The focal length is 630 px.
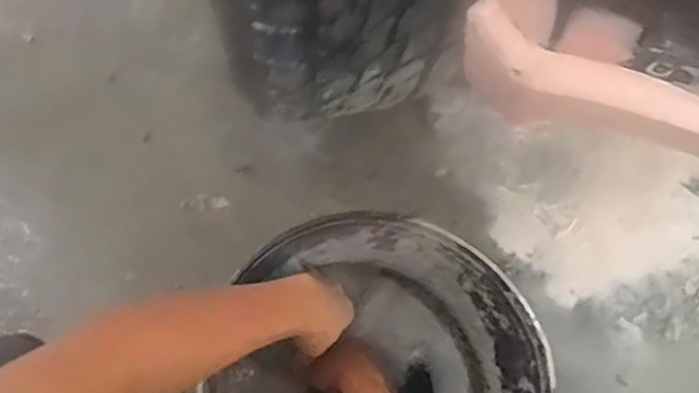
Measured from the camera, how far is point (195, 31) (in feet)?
3.348

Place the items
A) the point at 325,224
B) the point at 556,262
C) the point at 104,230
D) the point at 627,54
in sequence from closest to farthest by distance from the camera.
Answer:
the point at 627,54, the point at 325,224, the point at 104,230, the point at 556,262

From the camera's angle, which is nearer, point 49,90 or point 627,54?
point 627,54

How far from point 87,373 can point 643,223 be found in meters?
0.904

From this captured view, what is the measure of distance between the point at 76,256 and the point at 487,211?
2.039ft

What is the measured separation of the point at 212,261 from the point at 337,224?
37.9 centimetres

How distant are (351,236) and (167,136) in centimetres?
43.3

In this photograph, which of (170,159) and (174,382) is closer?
(174,382)

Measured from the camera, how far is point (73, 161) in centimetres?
92.7

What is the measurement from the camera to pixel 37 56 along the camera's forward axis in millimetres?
999

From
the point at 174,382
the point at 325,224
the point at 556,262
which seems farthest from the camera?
the point at 556,262

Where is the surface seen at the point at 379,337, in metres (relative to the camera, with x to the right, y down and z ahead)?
(0.032, 0.168, 0.773)

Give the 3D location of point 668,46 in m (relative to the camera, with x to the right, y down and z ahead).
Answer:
(0.167, -0.081, 0.371)

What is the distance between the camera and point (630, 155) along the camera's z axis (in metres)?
1.077

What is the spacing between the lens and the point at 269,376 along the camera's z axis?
696 mm

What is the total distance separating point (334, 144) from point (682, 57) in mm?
674

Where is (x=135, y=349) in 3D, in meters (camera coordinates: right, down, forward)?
(-0.143, 0.102, 0.407)

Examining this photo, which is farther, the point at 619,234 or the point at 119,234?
the point at 619,234

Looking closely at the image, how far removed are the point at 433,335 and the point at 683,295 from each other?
449mm

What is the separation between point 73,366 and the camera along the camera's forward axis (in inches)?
14.47

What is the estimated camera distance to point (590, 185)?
1.050 m

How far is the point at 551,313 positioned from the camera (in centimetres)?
98.1

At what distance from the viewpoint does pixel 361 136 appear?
1022 millimetres
